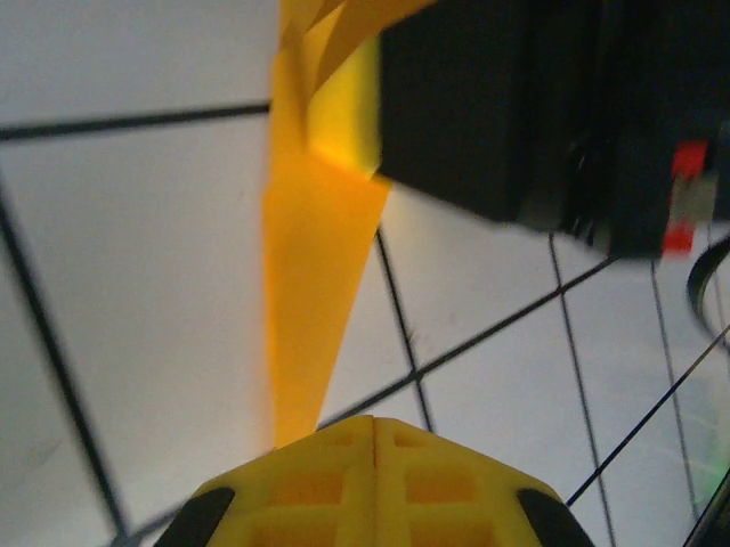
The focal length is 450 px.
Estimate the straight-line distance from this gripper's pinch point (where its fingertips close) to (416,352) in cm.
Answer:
7.6

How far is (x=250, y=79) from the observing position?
0.13 metres

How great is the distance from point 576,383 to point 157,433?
19.6 cm

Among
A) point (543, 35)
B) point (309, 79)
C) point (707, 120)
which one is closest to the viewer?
point (707, 120)

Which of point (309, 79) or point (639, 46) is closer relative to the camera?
point (639, 46)

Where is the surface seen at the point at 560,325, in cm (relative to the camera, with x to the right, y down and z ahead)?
(9.7, 2.4, 22.0)

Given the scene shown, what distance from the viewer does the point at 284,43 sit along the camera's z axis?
0.14 meters

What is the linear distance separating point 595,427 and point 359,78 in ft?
0.71

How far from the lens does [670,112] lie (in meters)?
0.07

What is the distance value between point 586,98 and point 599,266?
0.17 metres

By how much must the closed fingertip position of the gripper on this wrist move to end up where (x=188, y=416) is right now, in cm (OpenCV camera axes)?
(-4.8, 0.3, 2.7)

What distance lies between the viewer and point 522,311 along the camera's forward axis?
0.669ft

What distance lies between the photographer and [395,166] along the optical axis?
0.370 feet

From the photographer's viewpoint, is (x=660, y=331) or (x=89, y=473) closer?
(x=89, y=473)

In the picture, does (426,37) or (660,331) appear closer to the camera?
(426,37)

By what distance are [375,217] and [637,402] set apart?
0.21 m

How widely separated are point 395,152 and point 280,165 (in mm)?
42

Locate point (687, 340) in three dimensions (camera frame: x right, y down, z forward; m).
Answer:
(0.222, 0.044, 0.306)

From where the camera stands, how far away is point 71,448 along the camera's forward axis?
105mm

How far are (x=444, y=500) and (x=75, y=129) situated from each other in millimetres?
115

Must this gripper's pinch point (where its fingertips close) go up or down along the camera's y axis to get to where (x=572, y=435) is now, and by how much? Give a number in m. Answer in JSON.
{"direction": "down", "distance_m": 0.045}

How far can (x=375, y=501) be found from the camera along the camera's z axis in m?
0.06

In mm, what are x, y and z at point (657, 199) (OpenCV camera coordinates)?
(52, -13, 79)

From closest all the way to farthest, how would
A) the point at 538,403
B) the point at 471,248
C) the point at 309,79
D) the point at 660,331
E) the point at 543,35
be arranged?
the point at 543,35 → the point at 309,79 → the point at 471,248 → the point at 538,403 → the point at 660,331

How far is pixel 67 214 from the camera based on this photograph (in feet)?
0.35

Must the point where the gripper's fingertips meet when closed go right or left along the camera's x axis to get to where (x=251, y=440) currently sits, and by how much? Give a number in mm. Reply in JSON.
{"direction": "left", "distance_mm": 34}

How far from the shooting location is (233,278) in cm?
12.9
